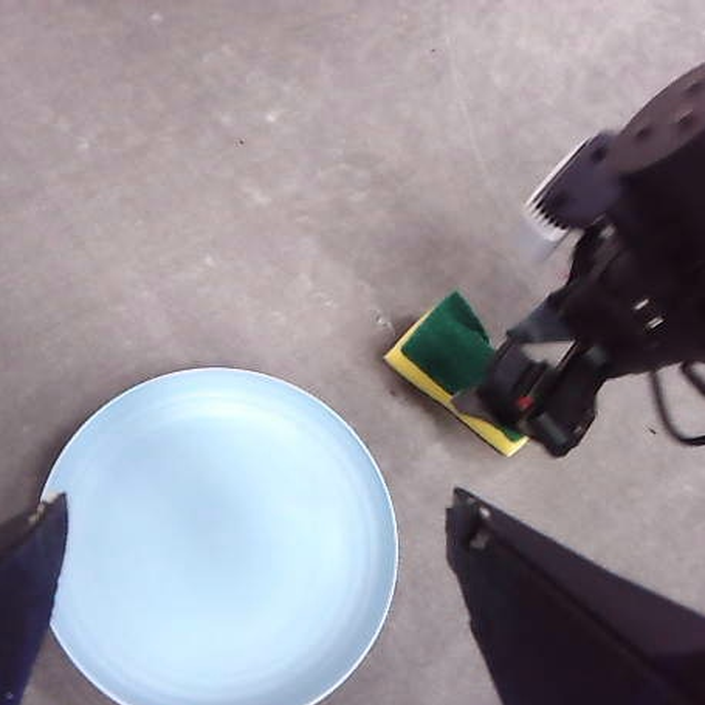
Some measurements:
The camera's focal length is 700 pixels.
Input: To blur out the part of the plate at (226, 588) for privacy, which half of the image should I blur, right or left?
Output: left
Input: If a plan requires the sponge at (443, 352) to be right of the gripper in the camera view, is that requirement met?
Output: yes
